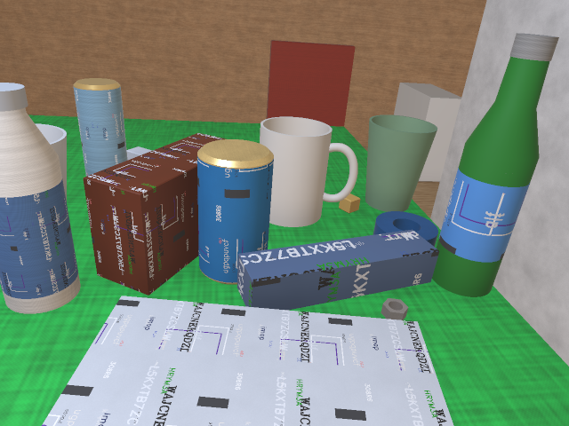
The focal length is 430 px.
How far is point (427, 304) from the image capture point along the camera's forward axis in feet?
1.295

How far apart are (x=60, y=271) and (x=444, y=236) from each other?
34.0 centimetres

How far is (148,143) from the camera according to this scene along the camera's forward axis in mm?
738

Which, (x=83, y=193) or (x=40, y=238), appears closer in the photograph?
(x=40, y=238)

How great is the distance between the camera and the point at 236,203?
0.358 m

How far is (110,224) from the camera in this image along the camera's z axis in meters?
0.360

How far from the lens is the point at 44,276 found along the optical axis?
336mm

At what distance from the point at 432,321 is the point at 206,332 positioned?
19.5cm

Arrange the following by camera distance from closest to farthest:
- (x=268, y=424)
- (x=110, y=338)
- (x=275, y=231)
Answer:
(x=268, y=424) → (x=110, y=338) → (x=275, y=231)

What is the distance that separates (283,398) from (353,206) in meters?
0.320

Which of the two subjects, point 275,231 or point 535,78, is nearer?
point 535,78

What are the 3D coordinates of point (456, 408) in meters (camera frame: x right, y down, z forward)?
(0.118, 0.134, 0.294)

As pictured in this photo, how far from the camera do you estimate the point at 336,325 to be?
13.14 inches

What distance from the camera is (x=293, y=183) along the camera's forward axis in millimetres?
483

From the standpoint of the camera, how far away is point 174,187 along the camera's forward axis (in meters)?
0.370

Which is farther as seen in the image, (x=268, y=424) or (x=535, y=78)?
(x=535, y=78)

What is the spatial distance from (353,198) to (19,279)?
373 mm

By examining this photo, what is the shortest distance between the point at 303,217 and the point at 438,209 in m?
0.650

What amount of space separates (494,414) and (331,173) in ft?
1.435

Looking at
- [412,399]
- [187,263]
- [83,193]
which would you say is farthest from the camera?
[83,193]

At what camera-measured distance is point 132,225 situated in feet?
1.146

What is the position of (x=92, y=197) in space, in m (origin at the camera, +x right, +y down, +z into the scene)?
(-0.159, -0.013, 0.356)

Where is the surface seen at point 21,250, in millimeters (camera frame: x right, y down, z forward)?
(-195, 28, 319)
